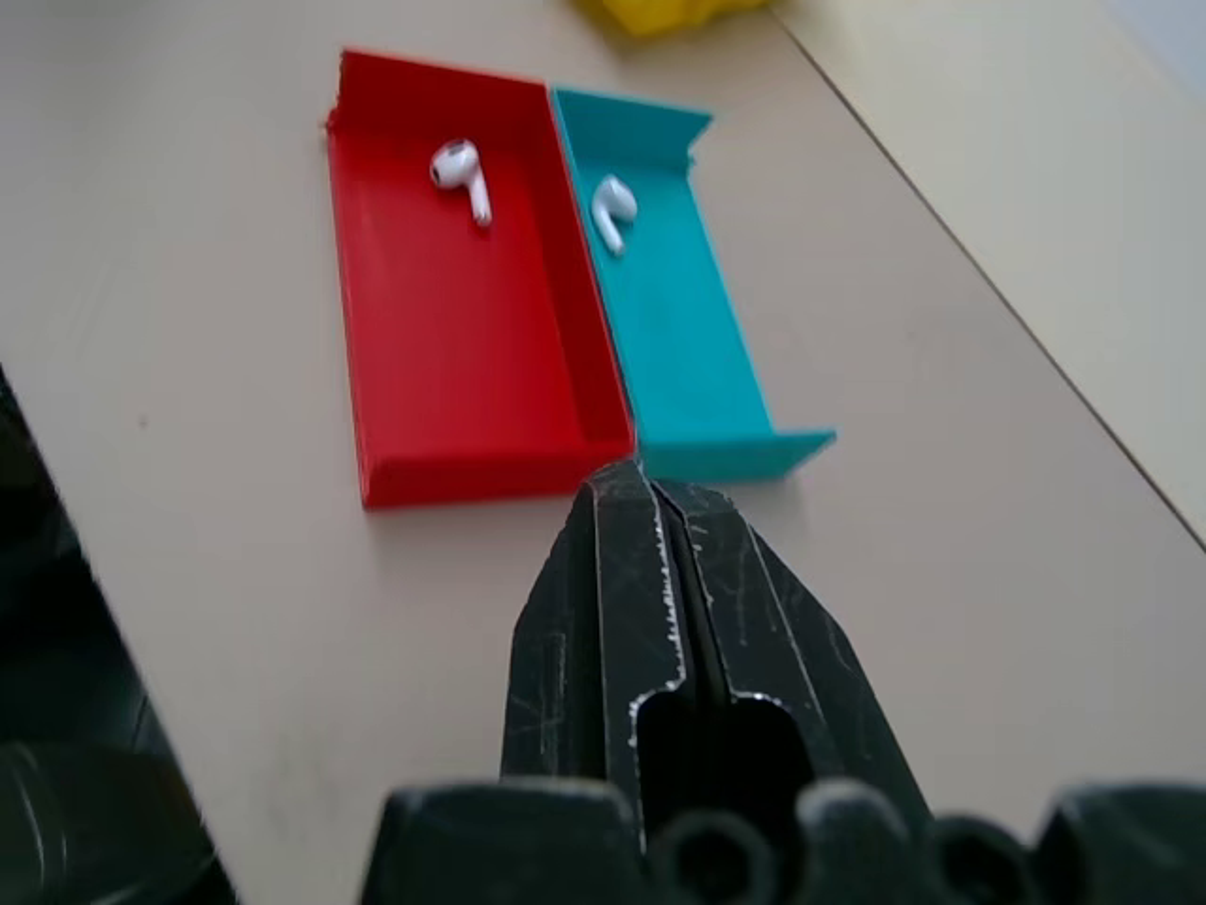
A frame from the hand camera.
How far off is the red tray near (487, 391) from the adjoining blue tray near (684, 391)?
A: 4.0 cm
B: 13.3 cm
C: 2.2 cm
D: 7.3 cm
D
The red tray near (487, 391): how wide?
A: 13.8 cm
B: 8.0 cm
B
